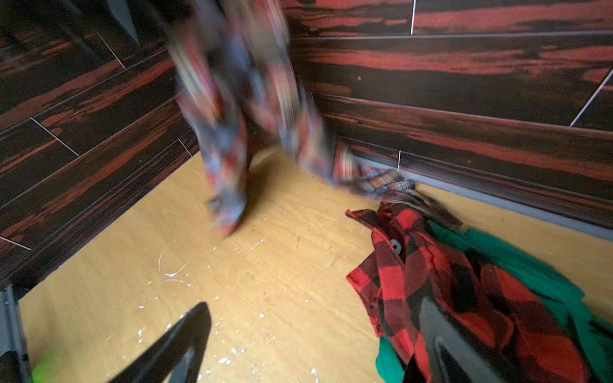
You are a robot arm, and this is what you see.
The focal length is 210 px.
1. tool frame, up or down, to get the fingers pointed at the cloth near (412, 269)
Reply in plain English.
In gripper coordinates, the vertical direction toward the cloth near (412, 269) is down.
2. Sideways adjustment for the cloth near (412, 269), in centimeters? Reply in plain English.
12 centimetres to the right to line up with the cloth near (412, 269).
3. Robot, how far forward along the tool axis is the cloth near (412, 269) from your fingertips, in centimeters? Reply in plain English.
Approx. 12 centimetres.
